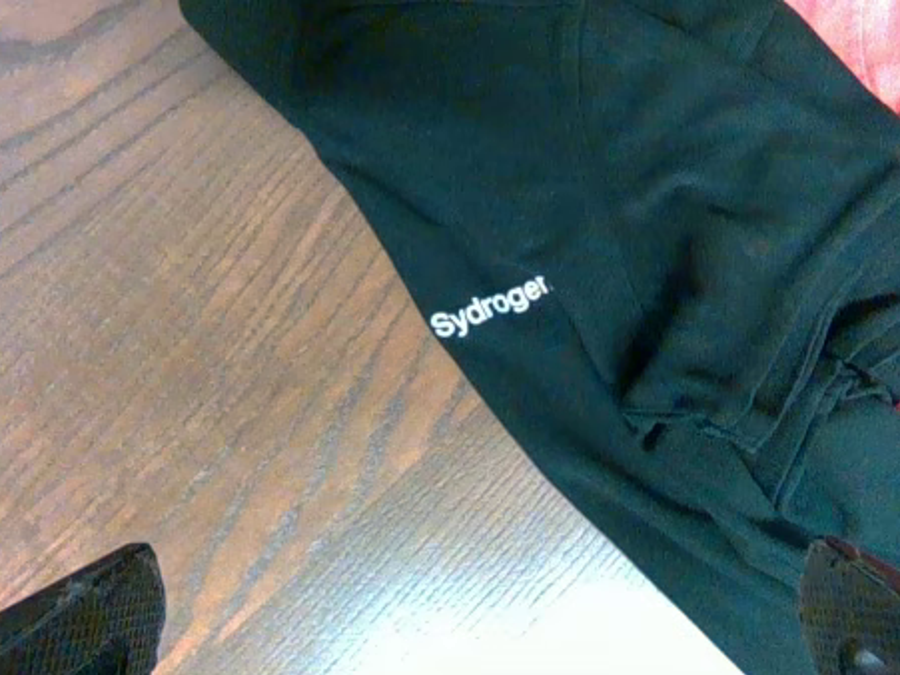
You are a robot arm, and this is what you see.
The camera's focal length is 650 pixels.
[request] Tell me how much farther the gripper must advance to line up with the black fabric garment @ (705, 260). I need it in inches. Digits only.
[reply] 8.3
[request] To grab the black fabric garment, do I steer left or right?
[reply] right
